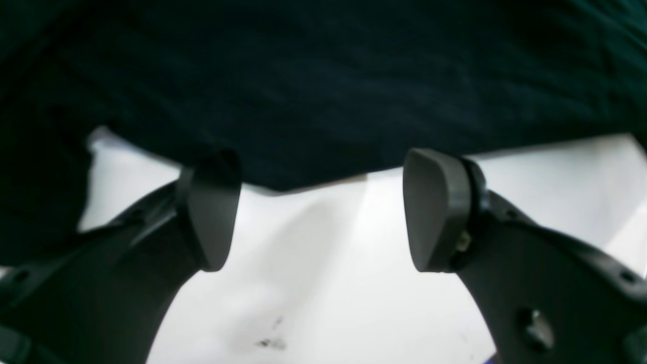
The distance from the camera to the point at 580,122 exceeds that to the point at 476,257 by 9.7 cm.
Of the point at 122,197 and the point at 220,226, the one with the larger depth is the point at 122,197.
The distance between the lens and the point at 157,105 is 13.0 cm.
